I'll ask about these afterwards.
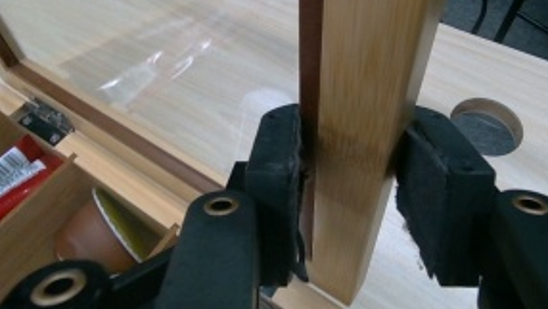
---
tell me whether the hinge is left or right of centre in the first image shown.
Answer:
Left.
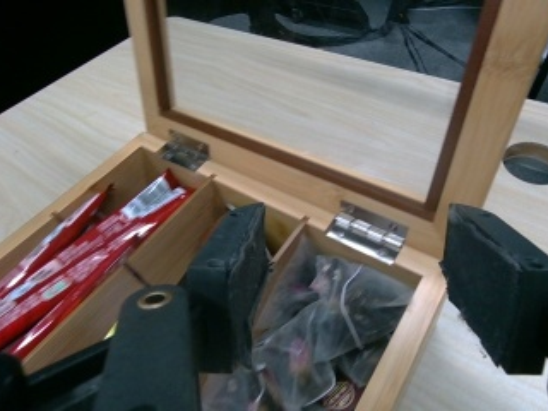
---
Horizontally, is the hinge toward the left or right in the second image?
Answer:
Right.
